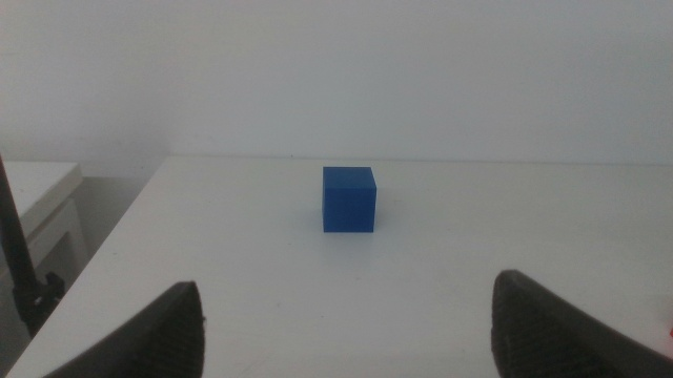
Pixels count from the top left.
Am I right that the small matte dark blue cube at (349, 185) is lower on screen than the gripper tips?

No

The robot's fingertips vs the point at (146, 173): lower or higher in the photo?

Lower

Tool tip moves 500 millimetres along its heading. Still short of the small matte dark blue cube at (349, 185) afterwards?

No

